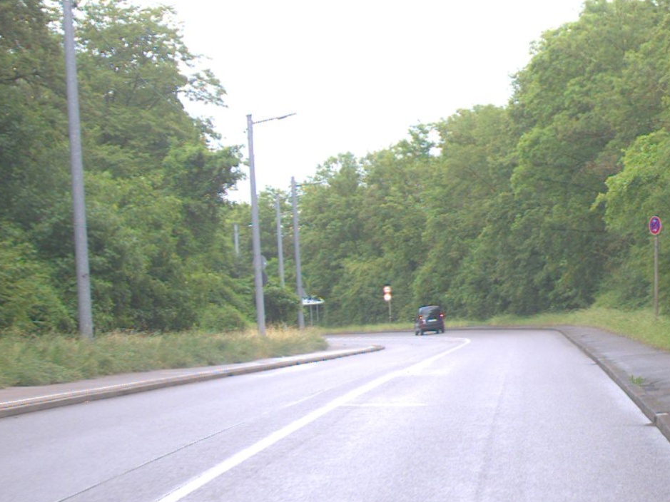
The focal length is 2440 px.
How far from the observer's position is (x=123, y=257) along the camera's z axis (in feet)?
226

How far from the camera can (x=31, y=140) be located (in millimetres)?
70337

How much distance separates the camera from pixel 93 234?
69133 mm

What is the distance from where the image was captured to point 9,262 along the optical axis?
197 ft

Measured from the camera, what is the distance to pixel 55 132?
235 ft
